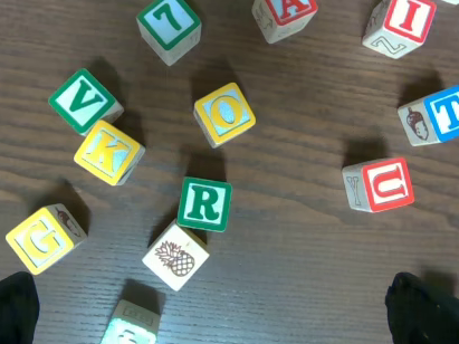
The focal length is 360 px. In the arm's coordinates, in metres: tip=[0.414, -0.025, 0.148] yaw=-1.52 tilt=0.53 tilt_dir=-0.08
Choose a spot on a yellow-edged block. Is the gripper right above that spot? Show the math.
Yellow-edged block: at (225, 116)
Going straight down, the gripper lands at: (191, 235)
Gap right in the picture ≈ 0.020 m
Gap up in the picture ≈ 0.072 m
Picture right, in the arm's axes = (cos(yaw), sin(yaw)) = (cos(-1.52), sin(-1.52)) = (0.051, -0.999)
Picture up, in the arm's axes = (-sin(yaw), cos(yaw)) = (0.999, 0.051)
Move = gap right * picture right + gap up * picture up = 0.020 * (0.051, -0.999) + 0.072 * (0.999, 0.051) = (0.073, -0.016) m
Target = tip + move = (0.414, -0.025) + (0.073, -0.016) = (0.487, -0.041) m
Distance to move = sqrt(0.073^2 + (-0.016)^2) = 0.075 m
Lined up (within 0.02 m)? 0.075 >= 0.02, so no
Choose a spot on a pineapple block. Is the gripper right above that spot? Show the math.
Pineapple block: at (178, 255)
Going straight down, the gripper lands at: (191, 235)
Gap right in the picture ≈ -0.008 m
Gap up in the picture ≈ -0.012 m
Picture right, in the arm's axes = (cos(yaw), sin(yaw)) = (cos(-1.52), sin(-1.52)) = (0.051, -0.999)
Picture up, in the arm's axes = (-sin(yaw), cos(yaw)) = (0.999, 0.051)
Move = gap right * picture right + gap up * picture up = -0.008 * (0.051, -0.999) + (-0.012) * (0.999, 0.051) = (-0.012, 0.007) m
Target = tip + move = (0.414, -0.025) + (-0.012, 0.007) = (0.402, -0.018) m
Distance to move = sqrt((-0.012)^2 + 0.007^2) = 0.014 m
Lined up (within 0.02 m)? 0.014 < 0.02, so yes
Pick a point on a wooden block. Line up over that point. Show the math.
Wooden block: at (44, 238)
Going straight down, the gripper lands at: (191, 235)
Gap right in the picture ≈ -0.087 m
Gap up in the picture ≈ -0.003 m
Picture right, in the arm's axes = (cos(yaw), sin(yaw)) = (cos(-1.52), sin(-1.52)) = (0.051, -0.999)
Picture up, in the arm's axes = (-sin(yaw), cos(yaw)) = (0.999, 0.051)
Move = gap right * picture right + gap up * picture up = -0.087 * (0.051, -0.999) + (-0.003) * (0.999, 0.051) = (-0.007, 0.087) m
Target = tip + move = (0.414, -0.025) + (-0.007, 0.087) = (0.407, 0.062) m
Distance to move = sqrt((-0.007)^2 + 0.087^2) = 0.087 m
Lined up before the move (within 0.02 m)? 0.087 >= 0.02, so no
